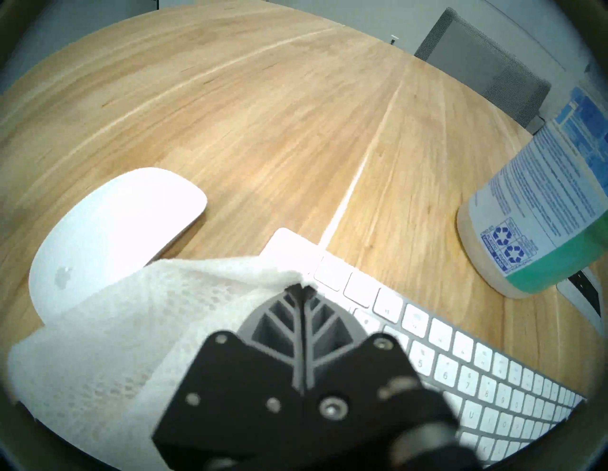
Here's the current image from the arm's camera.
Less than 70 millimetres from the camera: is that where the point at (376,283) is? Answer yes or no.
No
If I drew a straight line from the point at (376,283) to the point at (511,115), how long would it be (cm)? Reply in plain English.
The estimated distance from the point at (511,115) to the point at (376,283) is 92.9 centimetres.
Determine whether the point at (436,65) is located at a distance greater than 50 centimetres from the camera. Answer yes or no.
Yes
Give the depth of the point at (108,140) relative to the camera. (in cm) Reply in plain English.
Relative to the camera, the point at (108,140) sits at a depth of 15.4 centimetres.
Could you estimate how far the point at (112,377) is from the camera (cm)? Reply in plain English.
The camera is separated from the point at (112,377) by 8.5 centimetres.
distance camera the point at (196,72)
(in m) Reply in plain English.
The distance between the lens and the point at (196,72) is 0.231 metres.
